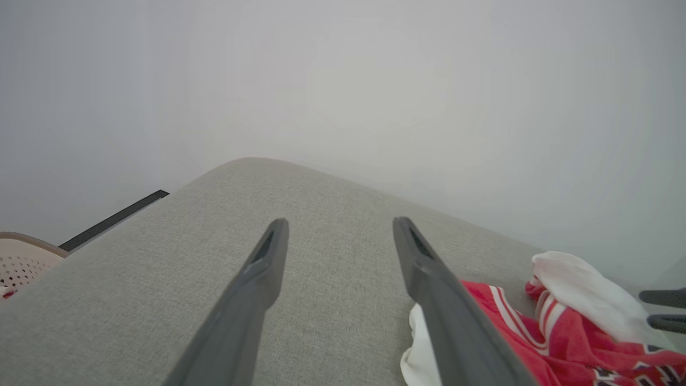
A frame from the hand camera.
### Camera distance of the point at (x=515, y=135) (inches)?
21.0in.

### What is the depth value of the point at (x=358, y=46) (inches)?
20.5in.

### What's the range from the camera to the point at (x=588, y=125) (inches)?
19.6in.

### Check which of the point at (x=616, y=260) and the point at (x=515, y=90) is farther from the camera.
The point at (x=616, y=260).

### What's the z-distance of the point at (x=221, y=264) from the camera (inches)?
10.2in.

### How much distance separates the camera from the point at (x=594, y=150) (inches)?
20.3in.

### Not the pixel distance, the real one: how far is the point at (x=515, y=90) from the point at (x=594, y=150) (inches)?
8.3in.

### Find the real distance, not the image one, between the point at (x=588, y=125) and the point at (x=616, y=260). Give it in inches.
14.4in.

